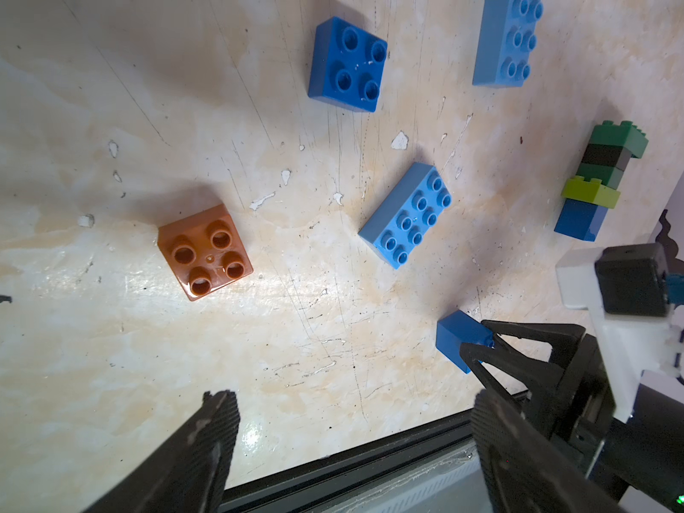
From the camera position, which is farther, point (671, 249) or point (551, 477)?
point (671, 249)

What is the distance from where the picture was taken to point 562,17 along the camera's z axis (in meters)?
0.219

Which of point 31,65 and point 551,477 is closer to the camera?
point 551,477

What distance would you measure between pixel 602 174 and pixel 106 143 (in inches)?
16.38

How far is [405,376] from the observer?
28.5cm

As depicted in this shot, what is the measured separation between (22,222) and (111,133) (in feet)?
0.151

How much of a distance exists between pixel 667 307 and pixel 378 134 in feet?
0.589

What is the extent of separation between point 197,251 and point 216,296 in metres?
0.040

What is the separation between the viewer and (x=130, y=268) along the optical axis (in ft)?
0.456

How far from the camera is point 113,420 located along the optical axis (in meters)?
0.161

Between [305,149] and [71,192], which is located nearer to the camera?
[71,192]

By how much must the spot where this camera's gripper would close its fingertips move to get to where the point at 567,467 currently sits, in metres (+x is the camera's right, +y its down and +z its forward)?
(0.046, -0.004, -0.034)

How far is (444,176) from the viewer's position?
21.7 centimetres

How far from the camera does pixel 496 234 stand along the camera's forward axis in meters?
0.277

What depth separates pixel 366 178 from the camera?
184 mm

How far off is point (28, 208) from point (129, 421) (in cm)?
11.4

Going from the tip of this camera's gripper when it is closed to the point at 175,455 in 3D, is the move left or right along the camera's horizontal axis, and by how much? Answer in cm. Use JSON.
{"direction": "left", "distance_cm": 4.2}

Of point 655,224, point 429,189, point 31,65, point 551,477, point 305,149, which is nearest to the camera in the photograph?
point 551,477

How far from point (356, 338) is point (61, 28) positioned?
0.718ft

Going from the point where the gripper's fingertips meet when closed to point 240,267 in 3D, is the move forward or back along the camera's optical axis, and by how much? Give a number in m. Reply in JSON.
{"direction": "forward", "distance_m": 0.046}

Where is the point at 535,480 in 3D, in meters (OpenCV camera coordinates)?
(0.044, 0.048, 0.066)

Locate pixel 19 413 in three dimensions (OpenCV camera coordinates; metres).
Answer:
(-0.148, 0.067, 0.139)

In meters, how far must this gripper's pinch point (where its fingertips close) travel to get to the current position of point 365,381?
0.170

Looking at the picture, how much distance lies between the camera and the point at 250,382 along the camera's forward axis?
19.6cm

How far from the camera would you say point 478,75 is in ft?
0.637

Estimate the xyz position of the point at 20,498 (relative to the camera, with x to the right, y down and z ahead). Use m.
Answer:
(-0.160, 0.113, 0.153)

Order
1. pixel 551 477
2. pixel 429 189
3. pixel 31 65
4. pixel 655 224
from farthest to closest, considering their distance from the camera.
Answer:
pixel 655 224, pixel 429 189, pixel 31 65, pixel 551 477
